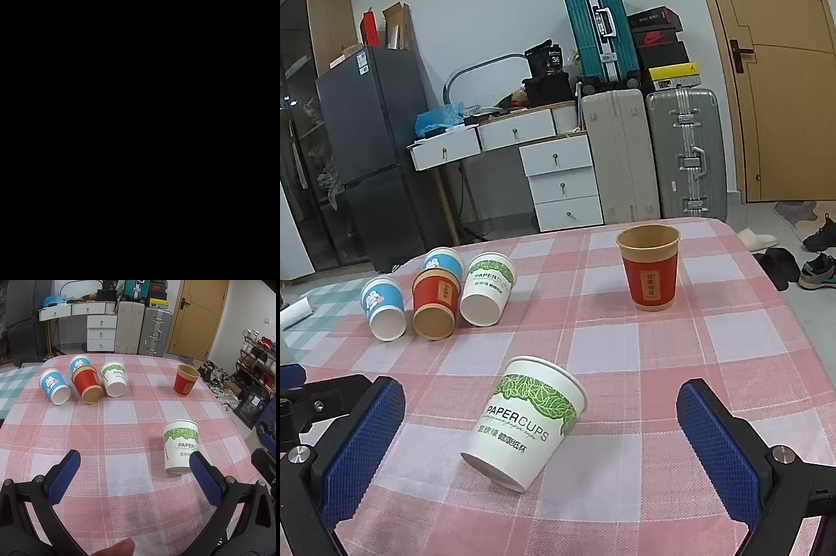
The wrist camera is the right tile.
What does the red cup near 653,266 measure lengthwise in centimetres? 11 centimeters
